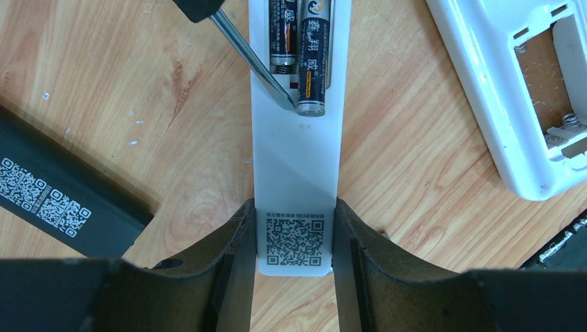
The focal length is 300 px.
Q1. Please estimate how far pixel <405, 121> lies from pixel <486, 282>. Give it in m.
A1. 0.112 m

Q2. Work out how far pixel <486, 282> is from the camera's viewpoint. Give it in m.
A2. 0.033 m

Q3. camera to pixel <498, 47> distance pls
Give it in m.
A3. 0.107 m

Q4. please estimate depth for pixel <107, 93>
Give it in m.
A4. 0.130 m

Q5. If I'm looking through this camera, how far away is pixel <114, 223> (m)?
A5. 0.137 m

Q6. What is the depth value of pixel <405, 121> (m)?
A6. 0.136 m

